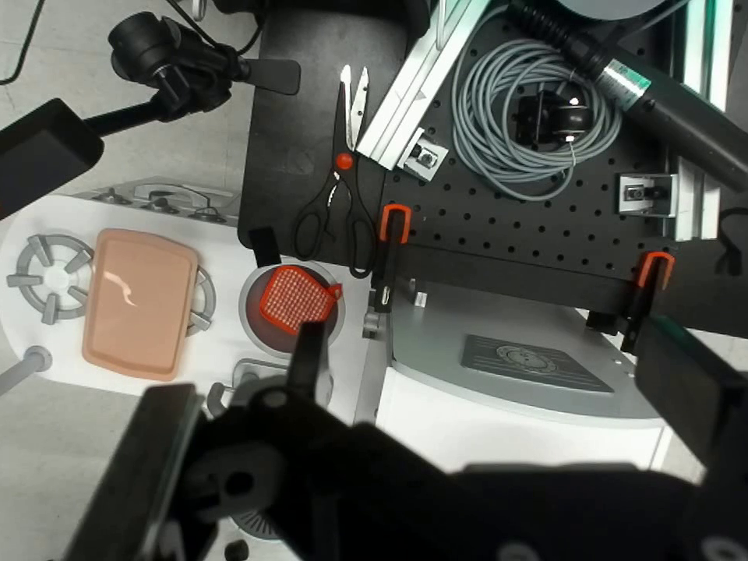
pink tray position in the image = (139, 304)
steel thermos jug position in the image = no steel thermos jug in view
